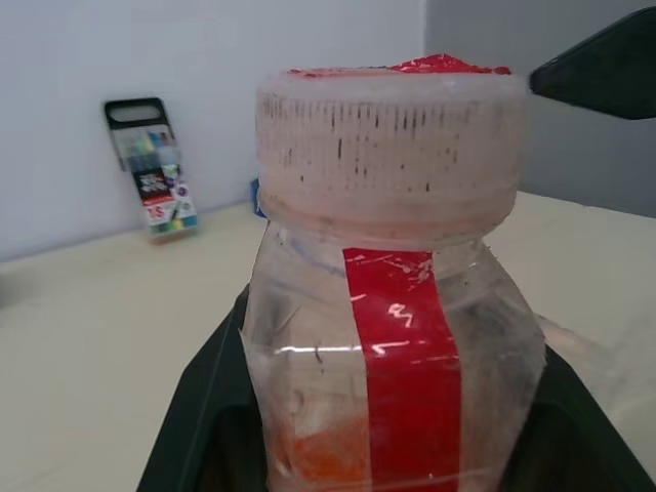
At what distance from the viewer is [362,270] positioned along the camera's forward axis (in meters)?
0.06

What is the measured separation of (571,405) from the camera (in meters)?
0.06

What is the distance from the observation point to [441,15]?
0.80 metres

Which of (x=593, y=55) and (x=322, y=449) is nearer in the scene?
(x=322, y=449)

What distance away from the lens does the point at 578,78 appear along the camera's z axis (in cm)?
11.5

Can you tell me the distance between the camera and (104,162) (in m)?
0.55

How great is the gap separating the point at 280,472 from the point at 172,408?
19mm

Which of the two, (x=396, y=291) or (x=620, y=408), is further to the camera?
(x=620, y=408)

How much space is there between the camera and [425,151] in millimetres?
57

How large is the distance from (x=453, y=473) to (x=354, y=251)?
1.46 inches

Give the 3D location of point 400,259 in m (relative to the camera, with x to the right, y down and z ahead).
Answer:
(0.011, 0.002, 0.061)

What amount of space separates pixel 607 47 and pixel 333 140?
0.10m

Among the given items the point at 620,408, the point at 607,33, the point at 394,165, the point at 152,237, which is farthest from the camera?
the point at 152,237

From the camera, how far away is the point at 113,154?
551 millimetres

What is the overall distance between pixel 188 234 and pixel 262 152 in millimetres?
541

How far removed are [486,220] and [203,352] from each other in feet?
0.17

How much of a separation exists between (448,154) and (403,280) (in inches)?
0.75

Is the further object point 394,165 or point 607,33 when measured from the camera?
point 607,33

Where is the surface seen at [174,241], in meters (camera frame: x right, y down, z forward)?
(-0.209, -0.008, 0.545)

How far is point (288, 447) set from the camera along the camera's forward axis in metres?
0.06

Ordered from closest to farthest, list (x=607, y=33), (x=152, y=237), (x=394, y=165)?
(x=394, y=165), (x=607, y=33), (x=152, y=237)

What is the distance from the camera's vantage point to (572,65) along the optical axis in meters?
0.11

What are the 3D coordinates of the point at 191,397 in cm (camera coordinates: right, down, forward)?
(-2.1, 2.3, 6.2)
